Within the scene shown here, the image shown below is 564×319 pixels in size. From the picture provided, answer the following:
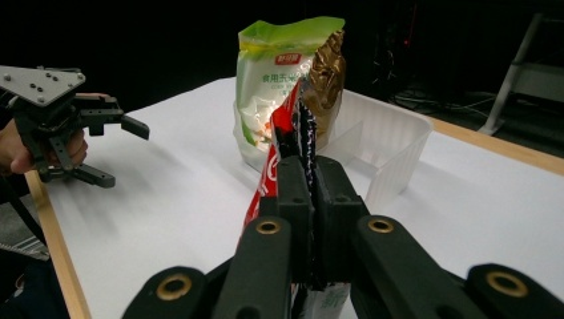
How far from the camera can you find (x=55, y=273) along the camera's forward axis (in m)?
0.380

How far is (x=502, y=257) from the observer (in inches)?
11.31

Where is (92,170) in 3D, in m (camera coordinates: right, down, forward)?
(-0.224, 0.013, 0.340)

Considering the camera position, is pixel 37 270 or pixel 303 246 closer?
pixel 303 246

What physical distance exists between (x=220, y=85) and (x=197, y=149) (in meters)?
0.256

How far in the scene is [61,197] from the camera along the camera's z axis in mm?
400

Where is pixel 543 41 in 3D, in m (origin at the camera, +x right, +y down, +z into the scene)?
(1.270, -0.571, 1.396)

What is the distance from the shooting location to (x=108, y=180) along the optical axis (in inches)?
13.42

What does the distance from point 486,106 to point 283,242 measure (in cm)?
211.7

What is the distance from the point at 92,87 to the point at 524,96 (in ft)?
7.281

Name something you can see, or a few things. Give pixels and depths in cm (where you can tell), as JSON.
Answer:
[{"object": "red packet", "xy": [283, 126]}, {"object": "bin", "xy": [389, 140], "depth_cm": 37.8}]

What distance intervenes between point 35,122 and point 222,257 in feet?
0.860

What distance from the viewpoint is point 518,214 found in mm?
327

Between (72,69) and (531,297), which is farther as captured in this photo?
(72,69)

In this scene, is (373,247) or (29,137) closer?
(373,247)

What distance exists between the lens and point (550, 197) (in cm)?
34.4

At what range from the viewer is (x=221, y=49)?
4.702 feet

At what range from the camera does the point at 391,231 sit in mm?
67
